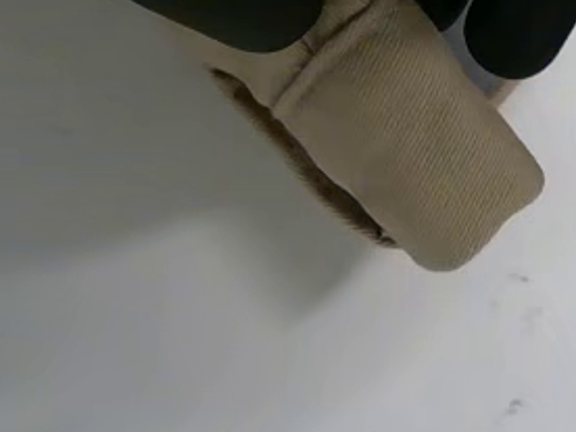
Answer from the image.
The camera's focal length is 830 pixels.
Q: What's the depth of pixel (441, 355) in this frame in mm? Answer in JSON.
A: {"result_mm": 211}
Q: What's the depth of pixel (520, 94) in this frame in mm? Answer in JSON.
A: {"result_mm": 244}
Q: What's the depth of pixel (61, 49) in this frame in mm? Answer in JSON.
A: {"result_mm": 176}
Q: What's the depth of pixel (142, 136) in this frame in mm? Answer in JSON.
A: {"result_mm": 181}
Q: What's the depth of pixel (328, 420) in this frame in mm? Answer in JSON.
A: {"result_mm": 193}
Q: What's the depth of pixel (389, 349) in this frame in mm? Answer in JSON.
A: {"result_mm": 204}
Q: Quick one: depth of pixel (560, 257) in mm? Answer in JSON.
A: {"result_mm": 240}
